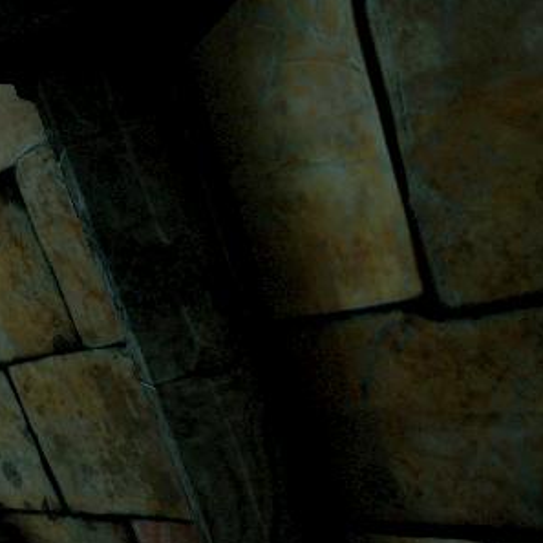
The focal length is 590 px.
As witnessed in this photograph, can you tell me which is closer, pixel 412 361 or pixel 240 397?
pixel 412 361

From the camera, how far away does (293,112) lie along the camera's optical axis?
0.82 metres

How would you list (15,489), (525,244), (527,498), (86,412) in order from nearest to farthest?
1. (525,244)
2. (527,498)
3. (86,412)
4. (15,489)

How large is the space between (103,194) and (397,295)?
417 millimetres

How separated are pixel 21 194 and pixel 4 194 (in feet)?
0.17

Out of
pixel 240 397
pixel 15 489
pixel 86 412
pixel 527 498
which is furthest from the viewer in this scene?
pixel 15 489

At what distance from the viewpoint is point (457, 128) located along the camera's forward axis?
0.69 meters

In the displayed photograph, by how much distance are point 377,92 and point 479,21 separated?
0.14 metres

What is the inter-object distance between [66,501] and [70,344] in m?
0.45

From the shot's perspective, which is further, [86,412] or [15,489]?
[15,489]

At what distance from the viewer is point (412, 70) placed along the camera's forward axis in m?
0.71

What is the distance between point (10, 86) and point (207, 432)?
0.71 metres

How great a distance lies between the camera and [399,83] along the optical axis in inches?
28.5

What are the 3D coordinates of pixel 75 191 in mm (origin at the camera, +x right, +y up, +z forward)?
(-260, 103, 895)

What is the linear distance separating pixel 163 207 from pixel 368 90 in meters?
0.31

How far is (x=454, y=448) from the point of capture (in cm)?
78

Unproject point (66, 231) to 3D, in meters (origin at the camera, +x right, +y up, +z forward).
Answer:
(-0.36, 0.06, 1.17)

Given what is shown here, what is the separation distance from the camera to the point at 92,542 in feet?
4.70

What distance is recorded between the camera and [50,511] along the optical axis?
1506mm

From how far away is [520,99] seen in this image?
64 cm

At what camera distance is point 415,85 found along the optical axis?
2.33 feet

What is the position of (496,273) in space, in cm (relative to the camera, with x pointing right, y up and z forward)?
(28, 0, 69)

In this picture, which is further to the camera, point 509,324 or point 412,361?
point 412,361
